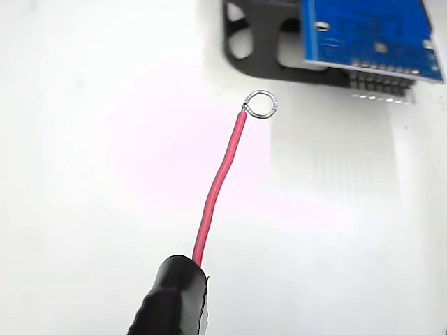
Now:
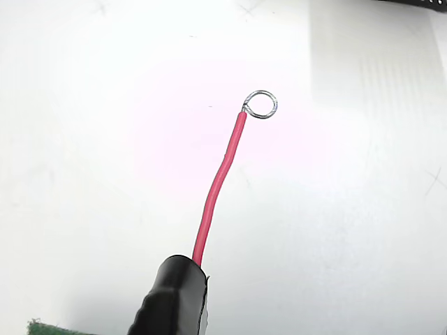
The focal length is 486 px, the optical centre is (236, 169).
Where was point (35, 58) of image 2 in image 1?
[17, 130]
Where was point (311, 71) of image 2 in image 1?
[265, 156]
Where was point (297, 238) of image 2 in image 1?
[245, 309]
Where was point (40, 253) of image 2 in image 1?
[23, 311]
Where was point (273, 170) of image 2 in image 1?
[226, 249]
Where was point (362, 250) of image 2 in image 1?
[303, 320]
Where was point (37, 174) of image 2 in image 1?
[19, 241]
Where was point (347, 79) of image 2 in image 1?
[299, 164]
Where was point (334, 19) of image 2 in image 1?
[291, 103]
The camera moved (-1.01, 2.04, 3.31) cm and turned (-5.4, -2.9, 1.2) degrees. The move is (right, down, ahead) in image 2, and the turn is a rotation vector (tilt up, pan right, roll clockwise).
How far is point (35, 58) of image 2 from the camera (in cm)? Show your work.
Same point in image 1: (17, 130)
Lens distortion: too large to triangulate
Depth by eye ~ 30.7 cm
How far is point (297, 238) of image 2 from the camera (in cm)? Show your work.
Same point in image 1: (245, 309)
Lens distortion: too large to triangulate
Depth by eye ~ 24.4 cm
